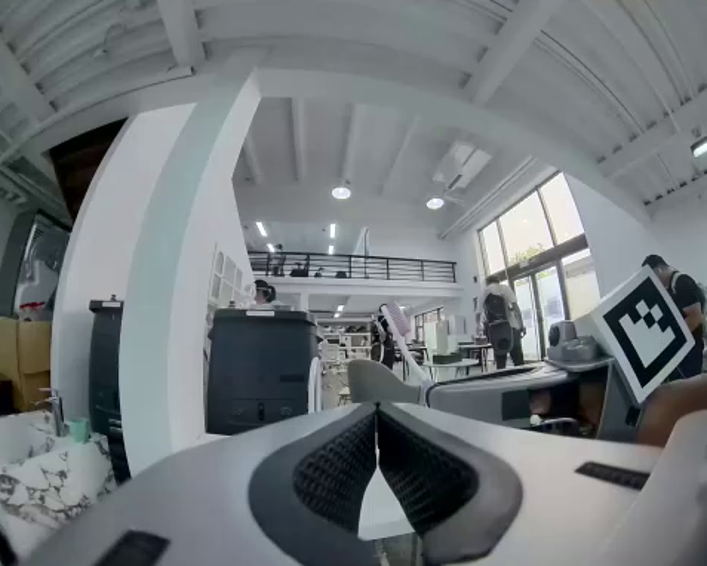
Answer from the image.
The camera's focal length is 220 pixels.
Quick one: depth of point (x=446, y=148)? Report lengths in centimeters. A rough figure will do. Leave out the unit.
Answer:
454
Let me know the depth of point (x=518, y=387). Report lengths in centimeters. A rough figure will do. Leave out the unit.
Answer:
11
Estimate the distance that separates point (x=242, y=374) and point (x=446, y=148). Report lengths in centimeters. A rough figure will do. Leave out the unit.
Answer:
572
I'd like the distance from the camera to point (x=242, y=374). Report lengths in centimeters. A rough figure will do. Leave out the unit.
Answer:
95
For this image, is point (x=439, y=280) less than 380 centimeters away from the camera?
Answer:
no
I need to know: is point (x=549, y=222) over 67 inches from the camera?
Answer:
yes
